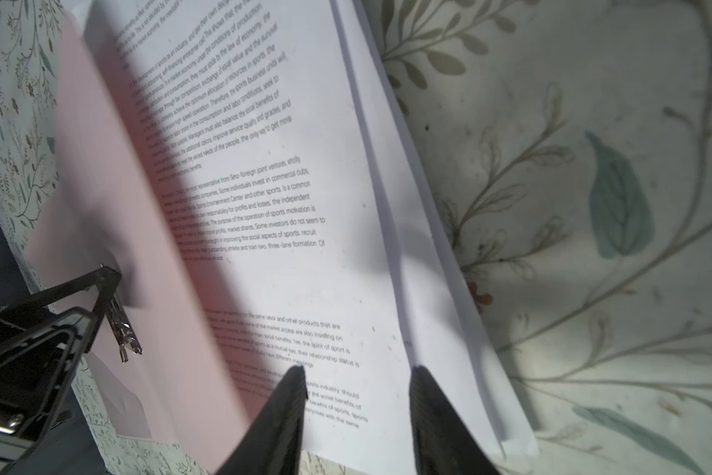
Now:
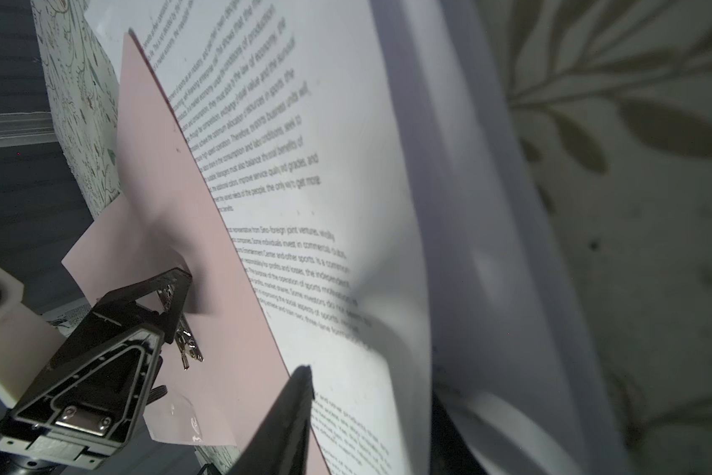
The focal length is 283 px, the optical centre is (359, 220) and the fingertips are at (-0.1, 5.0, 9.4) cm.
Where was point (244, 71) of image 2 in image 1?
[230, 48]
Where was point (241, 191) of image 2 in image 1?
[214, 146]
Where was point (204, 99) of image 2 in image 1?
[186, 72]
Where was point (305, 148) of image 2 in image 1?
[280, 98]
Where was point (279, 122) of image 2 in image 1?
[258, 83]
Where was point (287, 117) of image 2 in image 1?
[266, 78]
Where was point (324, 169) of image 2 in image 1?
[296, 109]
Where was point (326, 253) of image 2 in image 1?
[291, 177]
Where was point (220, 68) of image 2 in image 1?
[206, 47]
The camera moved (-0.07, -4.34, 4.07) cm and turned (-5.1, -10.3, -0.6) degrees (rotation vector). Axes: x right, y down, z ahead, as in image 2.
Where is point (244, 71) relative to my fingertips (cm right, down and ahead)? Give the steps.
In image 1: (230, 48)
Lens distortion: small, but non-square pixels can throw off triangulation
Depth by eye ≈ 8.8 cm
Right of the camera ≈ -3.6 cm
Down from the camera ≈ -4.3 cm
From the fingertips = (right, down, depth) − fingertips = (-3.6, -4.3, 8.8) − (-0.1, 5.0, 9.4) = (-3.5, -9.3, -0.6) cm
Between the fingers? no
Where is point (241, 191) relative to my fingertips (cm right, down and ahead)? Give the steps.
In image 1: (214, 146)
Lens distortion: small
Corrected for the turn = (214, 146) rotated by (5.1, 10.3, 0.6) degrees = (271, 123)
Shift in y = 123 − 191 = -68 px
Pixels from centre = 123 − 220 = -97 px
Depth = (focal length × move down − pixels from centre × move ahead) ÷ shift = (283 × (-4.34) − (-97) × 4.07) ÷ (-68) = (-1228.22 − (-394.79)) ÷ (-68) = -833.43 ÷ (-68) = 12.3 cm
Right of the camera = (x − centre x) × depth ÷ focal length = (241 − 359) × 12.3 ÷ 283 = -5.1 cm
Down from the camera = (y − centre y) × depth ÷ focal length = (191 − 220) × 12.3 ÷ 283 = -1.3 cm
From the fingertips = (right, down, depth) − fingertips = (-5.1, -1.3, 12.3) − (-0.1, 5.0, 9.4) = (-5.0, -6.3, 2.9) cm
Between the fingers? no
